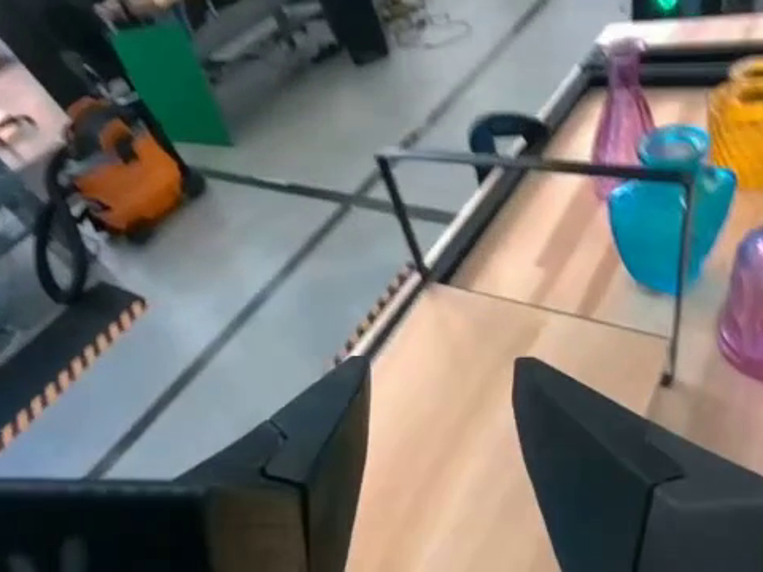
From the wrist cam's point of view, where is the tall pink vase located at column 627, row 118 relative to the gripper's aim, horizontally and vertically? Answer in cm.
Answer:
Right by 19 centimeters and up by 4 centimeters
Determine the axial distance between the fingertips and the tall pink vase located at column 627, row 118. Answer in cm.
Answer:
38 centimeters
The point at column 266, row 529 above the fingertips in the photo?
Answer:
No
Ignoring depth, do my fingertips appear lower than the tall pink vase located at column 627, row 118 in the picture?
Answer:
Yes
